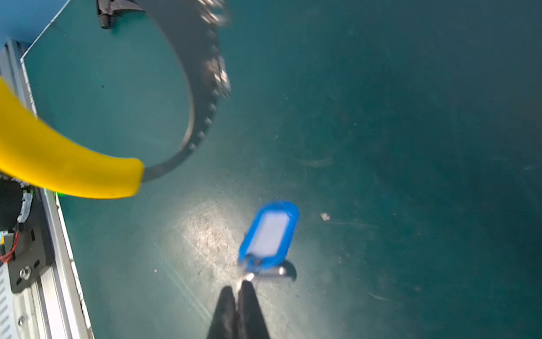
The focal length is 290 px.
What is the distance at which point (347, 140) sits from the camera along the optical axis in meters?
0.25

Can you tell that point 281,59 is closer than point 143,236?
Yes

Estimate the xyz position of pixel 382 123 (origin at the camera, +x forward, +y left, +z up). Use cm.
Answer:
(24.2, -8.6, 3.5)

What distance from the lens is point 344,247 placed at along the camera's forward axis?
239 millimetres

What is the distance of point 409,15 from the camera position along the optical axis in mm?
247

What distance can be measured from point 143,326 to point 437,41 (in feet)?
1.13

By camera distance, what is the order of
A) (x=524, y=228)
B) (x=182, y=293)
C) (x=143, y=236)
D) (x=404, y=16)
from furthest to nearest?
(x=143, y=236) > (x=182, y=293) > (x=404, y=16) > (x=524, y=228)

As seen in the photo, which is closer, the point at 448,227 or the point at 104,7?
the point at 448,227

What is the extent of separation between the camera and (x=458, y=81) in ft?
0.75

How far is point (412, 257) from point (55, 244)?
14.88 inches

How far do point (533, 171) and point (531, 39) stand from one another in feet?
0.28

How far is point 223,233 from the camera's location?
0.27 m

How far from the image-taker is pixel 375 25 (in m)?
0.25

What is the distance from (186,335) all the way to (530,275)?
9.76 inches

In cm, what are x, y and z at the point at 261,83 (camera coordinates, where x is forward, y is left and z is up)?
(28.1, 1.0, 7.9)

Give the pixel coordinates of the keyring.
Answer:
[179, 13]

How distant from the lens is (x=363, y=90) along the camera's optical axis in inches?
9.83

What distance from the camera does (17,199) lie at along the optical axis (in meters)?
0.34

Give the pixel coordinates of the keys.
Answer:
[266, 240]
